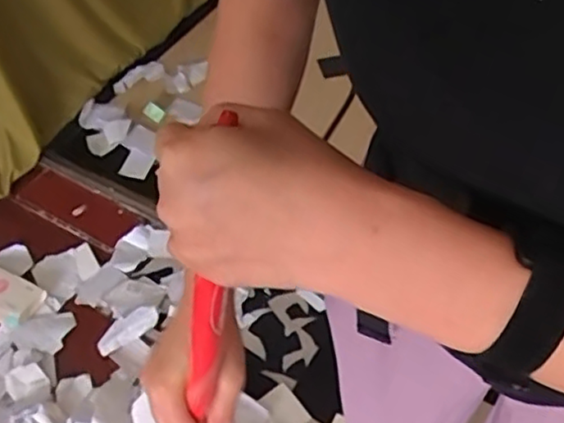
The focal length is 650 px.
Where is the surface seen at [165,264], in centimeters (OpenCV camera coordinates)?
(-28.2, 12.8, 158.0)

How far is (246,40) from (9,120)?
142.5 cm

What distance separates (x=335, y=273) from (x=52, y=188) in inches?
64.87

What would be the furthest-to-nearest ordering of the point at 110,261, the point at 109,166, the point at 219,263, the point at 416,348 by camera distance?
the point at 109,166
the point at 110,261
the point at 416,348
the point at 219,263

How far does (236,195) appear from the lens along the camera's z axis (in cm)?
27.1

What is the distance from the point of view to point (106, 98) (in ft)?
6.405

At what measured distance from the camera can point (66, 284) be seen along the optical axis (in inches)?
61.99

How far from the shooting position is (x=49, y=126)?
1.863 metres

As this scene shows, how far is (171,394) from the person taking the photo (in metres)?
0.475

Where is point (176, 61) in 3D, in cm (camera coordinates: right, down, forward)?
(-33.7, -47.8, 209.1)

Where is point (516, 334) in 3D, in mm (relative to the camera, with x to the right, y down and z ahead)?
(93, 49, 259)

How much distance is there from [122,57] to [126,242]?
681 millimetres

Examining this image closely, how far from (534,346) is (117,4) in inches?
73.67

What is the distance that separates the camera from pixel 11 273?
156.7cm

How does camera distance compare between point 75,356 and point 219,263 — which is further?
point 75,356

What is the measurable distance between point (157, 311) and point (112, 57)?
91.5 cm

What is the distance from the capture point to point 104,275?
159.6cm

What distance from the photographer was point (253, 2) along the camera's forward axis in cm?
48.8

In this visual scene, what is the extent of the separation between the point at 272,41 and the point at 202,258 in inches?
10.23

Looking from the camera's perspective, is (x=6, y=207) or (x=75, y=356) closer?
(x=75, y=356)

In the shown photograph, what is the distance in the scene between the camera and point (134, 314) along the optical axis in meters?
1.482

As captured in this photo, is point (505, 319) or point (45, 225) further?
point (45, 225)

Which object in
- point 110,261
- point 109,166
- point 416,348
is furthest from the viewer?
point 109,166
